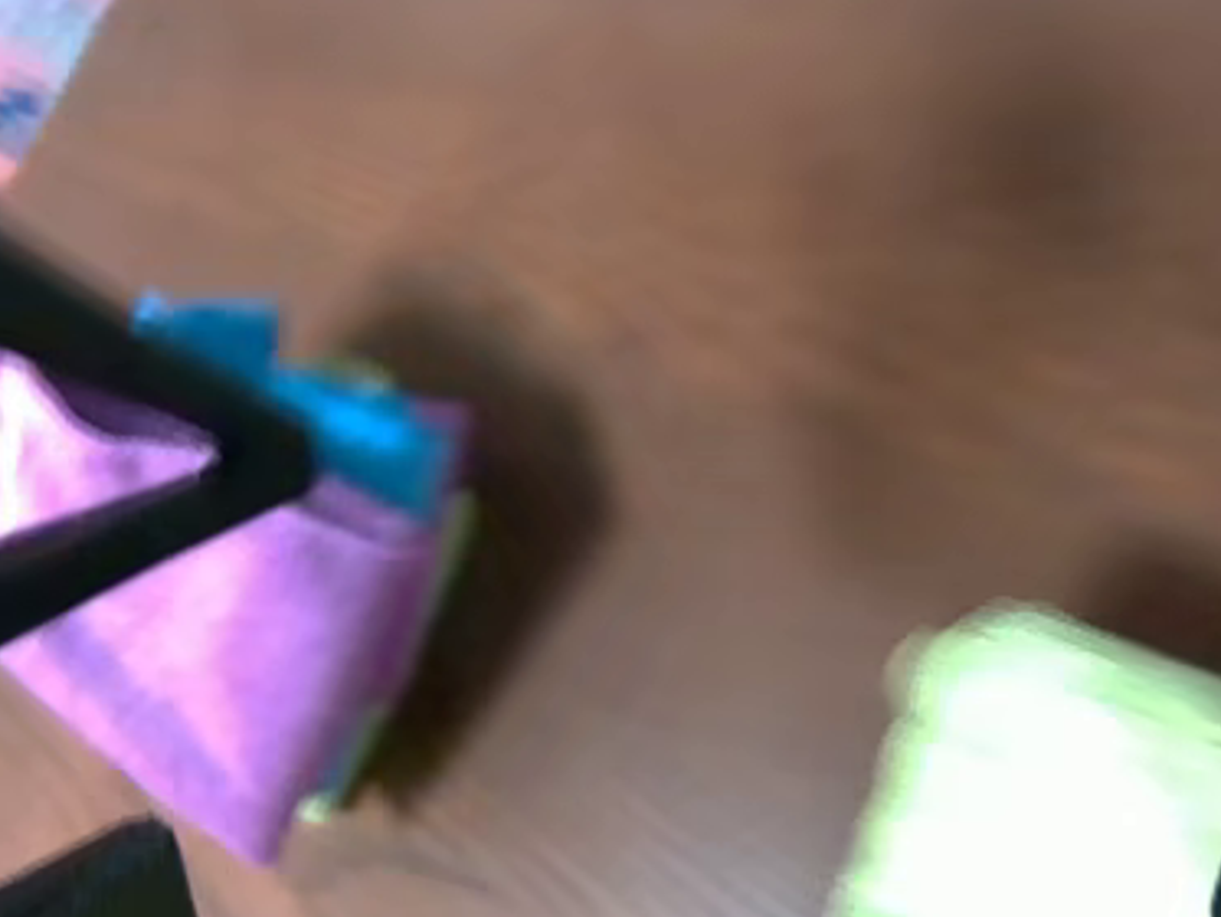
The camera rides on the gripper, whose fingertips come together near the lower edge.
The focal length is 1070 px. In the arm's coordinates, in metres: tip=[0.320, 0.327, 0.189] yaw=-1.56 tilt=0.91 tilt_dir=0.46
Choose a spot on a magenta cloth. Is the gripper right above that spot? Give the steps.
Magenta cloth: pixel (214, 673)
Where the gripper would land: (1037, 915)
Gap right in the image ~ -0.225 m
Gap up in the image ~ 0.066 m
Image right, in the arm's axes = (cos(yaw), sin(yaw)) = (cos(-1.56), sin(-1.56)) = (0.011, -1.000)
Image up, in the arm's axes = (-sin(yaw), cos(yaw)) = (1.000, 0.011)
Move = gap right * image right + gap up * image up = -0.225 * (0.011, -1.000) + 0.066 * (1.000, 0.011) = (0.064, 0.226) m
New position = tip + move = (0.320, 0.327) + (0.064, 0.226) = (0.384, 0.553) m
Distance to move = sqrt(0.064**2 + 0.226**2) = 0.235 m
Lined up (within 0.02 m)? 0.235 >= 0.02, so no
